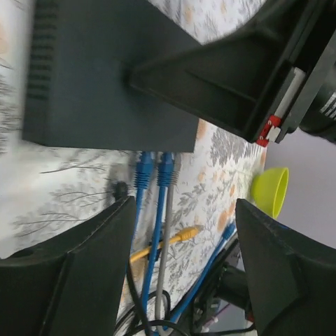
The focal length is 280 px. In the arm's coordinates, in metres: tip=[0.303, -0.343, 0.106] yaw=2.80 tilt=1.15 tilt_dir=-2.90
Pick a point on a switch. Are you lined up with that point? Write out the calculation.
Switch: at (109, 77)
Spot straight below the gripper: (75, 176)
Error right in the image ~ 0.011 m
Error up in the image ~ 0.064 m
Image right, in the arm's axes = (cos(yaw), sin(yaw)) = (cos(2.80), sin(2.80)) = (-0.942, 0.335)
Image up, in the arm's axes = (-sin(yaw), cos(yaw)) = (-0.335, -0.942)
Move = error right * image right + error up * image up = 0.011 * (-0.942, 0.335) + 0.064 * (-0.335, -0.942) = (-0.032, -0.057) m
Goal = tip + move = (0.303, -0.343) + (-0.032, -0.057) = (0.271, -0.400) m
Distance to move = sqrt((-0.032)**2 + (-0.057)**2) = 0.065 m
Lined up (within 0.02 m)? 0.065 >= 0.02, so no
